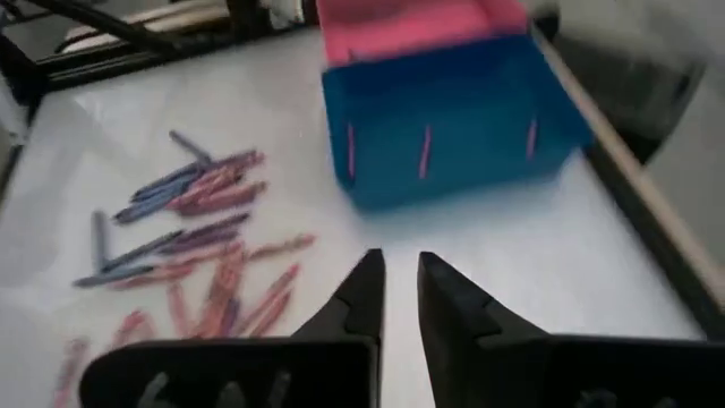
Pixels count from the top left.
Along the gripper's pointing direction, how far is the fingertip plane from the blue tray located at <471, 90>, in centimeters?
41.7 centimeters.
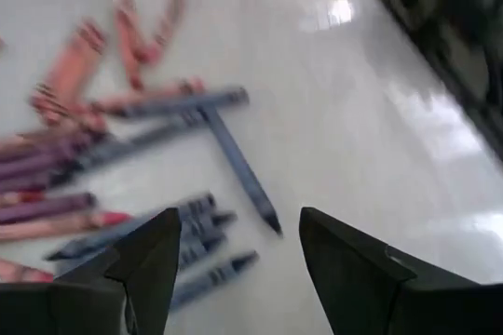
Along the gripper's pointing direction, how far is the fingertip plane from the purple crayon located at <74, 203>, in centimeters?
4.8 centimeters.
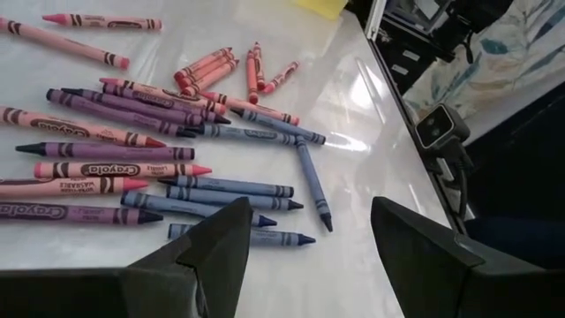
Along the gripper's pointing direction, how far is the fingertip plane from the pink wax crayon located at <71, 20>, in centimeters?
16.6 centimeters.
